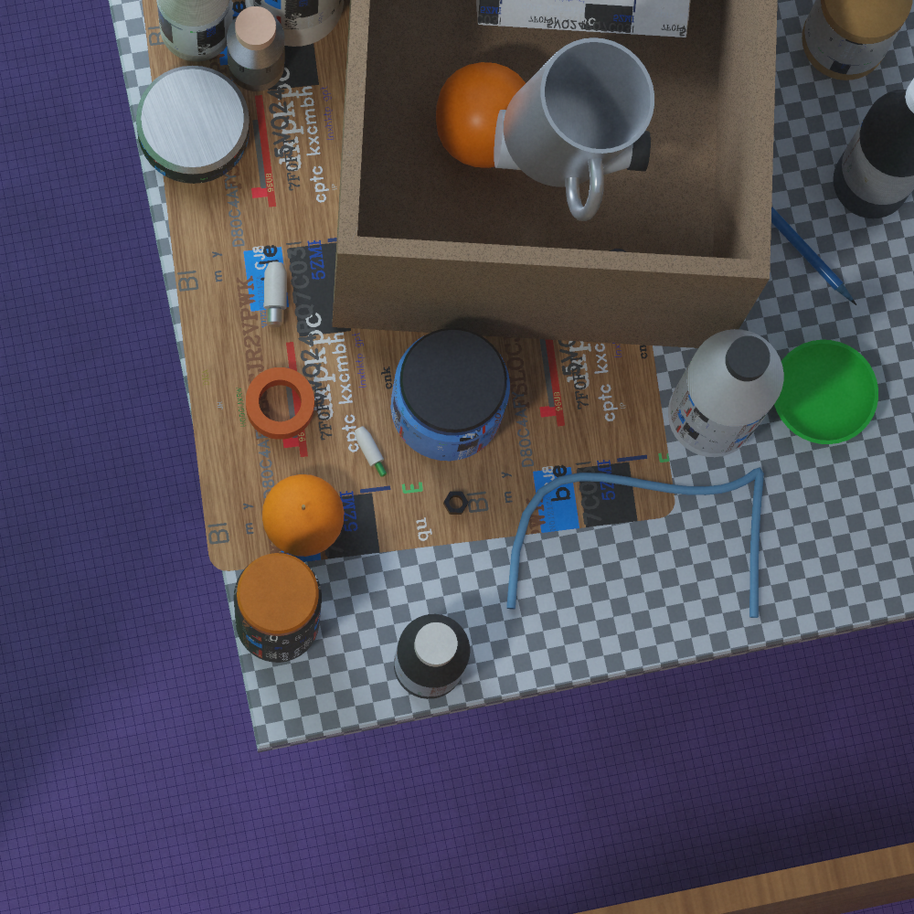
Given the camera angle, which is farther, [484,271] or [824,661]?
[824,661]

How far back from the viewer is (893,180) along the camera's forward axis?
2.385 metres

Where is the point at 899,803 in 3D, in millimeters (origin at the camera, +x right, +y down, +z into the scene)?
(431, 337, 3149)

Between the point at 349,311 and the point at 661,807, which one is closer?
the point at 349,311

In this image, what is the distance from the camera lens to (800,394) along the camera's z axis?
2.455 m

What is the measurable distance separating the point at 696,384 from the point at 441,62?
14.10 inches

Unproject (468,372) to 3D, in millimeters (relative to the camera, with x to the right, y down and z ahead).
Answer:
(8, -61, 2348)

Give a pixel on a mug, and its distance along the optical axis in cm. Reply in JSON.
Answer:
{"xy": [579, 118], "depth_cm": 236.9}

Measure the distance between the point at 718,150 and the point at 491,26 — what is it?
0.659 ft

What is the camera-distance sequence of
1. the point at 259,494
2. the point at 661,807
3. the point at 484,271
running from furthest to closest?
the point at 661,807
the point at 259,494
the point at 484,271

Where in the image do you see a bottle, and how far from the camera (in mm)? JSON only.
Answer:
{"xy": [256, 49], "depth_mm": 2403}

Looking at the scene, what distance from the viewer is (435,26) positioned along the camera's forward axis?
98.26 inches

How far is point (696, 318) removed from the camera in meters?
2.369

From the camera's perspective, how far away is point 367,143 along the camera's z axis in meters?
2.475

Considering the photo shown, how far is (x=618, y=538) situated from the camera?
7.972 feet

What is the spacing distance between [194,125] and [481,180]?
22.3cm

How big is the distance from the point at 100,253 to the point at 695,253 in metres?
0.912

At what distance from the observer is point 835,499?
2445 mm

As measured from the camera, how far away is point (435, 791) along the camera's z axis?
312.6cm
